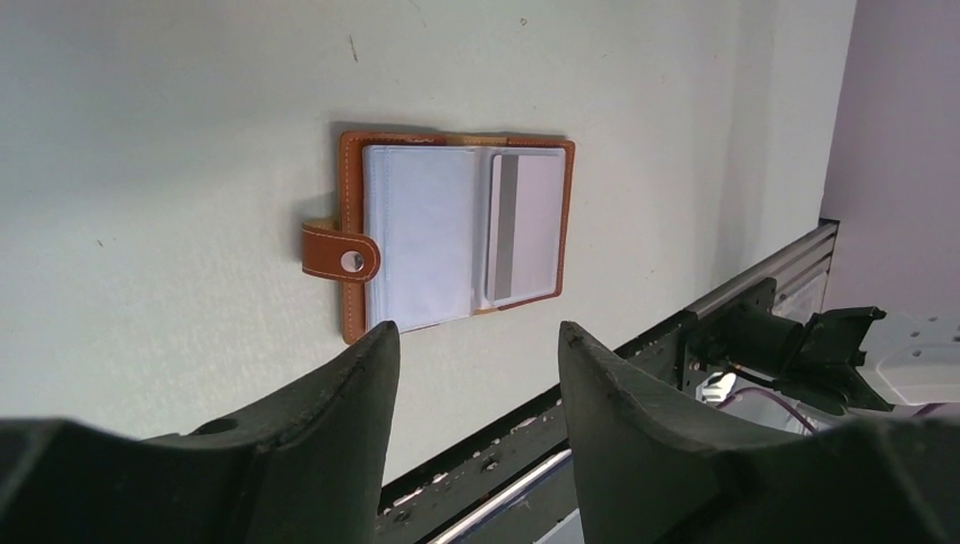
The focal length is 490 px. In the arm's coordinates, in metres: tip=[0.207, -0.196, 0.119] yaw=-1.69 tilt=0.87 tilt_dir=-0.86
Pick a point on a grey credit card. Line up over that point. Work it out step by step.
Grey credit card: at (528, 175)
Where the gripper would land: (358, 273)
Error right in the image ≈ 0.122 m
Error up in the image ≈ 0.034 m
Image right, in the arm's axes = (cos(yaw), sin(yaw)) = (cos(-1.69), sin(-1.69)) = (-0.119, -0.993)
Image up, in the arm's axes = (-sin(yaw), cos(yaw)) = (0.993, -0.119)
Move = error right · image right + error up · image up = 0.122 · (-0.119, -0.993) + 0.034 · (0.993, -0.119) = (0.019, -0.125) m
New position = tip + move = (0.207, -0.196) + (0.019, -0.125) = (0.226, -0.321) m
Distance to move = √(0.019² + (-0.125)²) = 0.126 m
Lined up before moving (within 0.02 m)? 0.126 ≥ 0.02, so no
